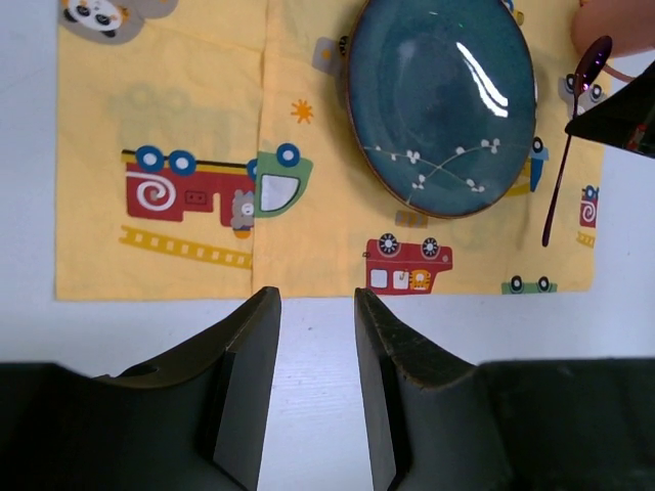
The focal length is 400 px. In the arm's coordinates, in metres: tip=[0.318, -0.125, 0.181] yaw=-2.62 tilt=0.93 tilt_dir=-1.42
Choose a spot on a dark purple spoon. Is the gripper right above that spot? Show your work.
Dark purple spoon: at (592, 61)
Going straight down, the gripper lands at: (226, 263)
Offset right in the picture ≈ 0.358 m
Offset up in the picture ≈ 0.193 m
Picture right, in the arm's axes = (cos(yaw), sin(yaw)) = (cos(-2.62), sin(-2.62)) = (-0.867, -0.498)
Picture up, in the arm's axes = (-sin(yaw), cos(yaw)) = (0.498, -0.867)
Move = offset right × picture right + offset up × picture up = 0.358 × (-0.867, -0.498) + 0.193 × (0.498, -0.867) = (-0.214, -0.346) m
Goal = tip + move = (0.318, -0.125) + (-0.214, -0.346) = (0.104, -0.471) m
Distance to move = √((-0.214)² + (-0.346)²) = 0.407 m
Lined up (within 0.02 m)? 0.407 ≥ 0.02, so no
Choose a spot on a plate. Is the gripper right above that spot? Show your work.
Plate: at (442, 104)
Going straight down, the gripper lands at: (226, 263)
Offset right in the picture ≈ 0.197 m
Offset up in the picture ≈ 0.140 m
Picture right, in the arm's axes = (cos(yaw), sin(yaw)) = (cos(-2.62), sin(-2.62)) = (-0.867, -0.498)
Picture up, in the arm's axes = (-sin(yaw), cos(yaw)) = (0.498, -0.867)
Move = offset right × picture right + offset up × picture up = 0.197 × (-0.867, -0.498) + 0.140 × (0.498, -0.867) = (-0.101, -0.219) m
Goal = tip + move = (0.318, -0.125) + (-0.101, -0.219) = (0.217, -0.344) m
Distance to move = √((-0.101)² + (-0.219)²) = 0.241 m
Lined up (within 0.02 m)? 0.241 ≥ 0.02, so no
